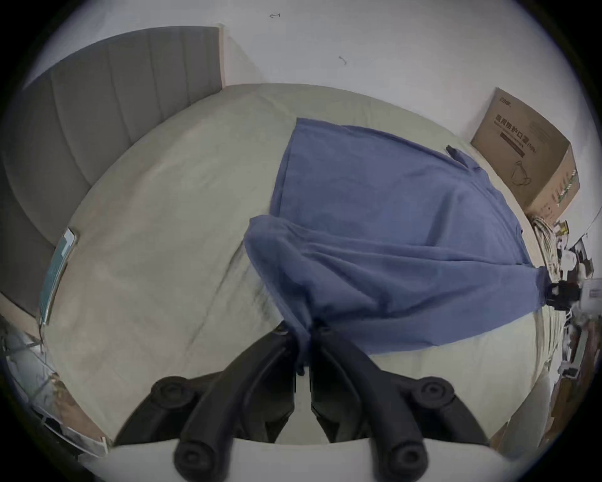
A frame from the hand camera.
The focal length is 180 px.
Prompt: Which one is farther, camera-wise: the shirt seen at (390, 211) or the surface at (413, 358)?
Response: the shirt seen at (390, 211)

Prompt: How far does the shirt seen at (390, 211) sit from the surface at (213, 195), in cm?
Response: approximately 20.1cm

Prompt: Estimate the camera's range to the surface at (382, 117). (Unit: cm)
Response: approximately 42.6cm

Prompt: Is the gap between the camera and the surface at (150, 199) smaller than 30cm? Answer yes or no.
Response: yes

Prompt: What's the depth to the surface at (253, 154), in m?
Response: approximately 0.227m

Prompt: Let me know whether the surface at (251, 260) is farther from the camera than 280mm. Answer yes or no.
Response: no

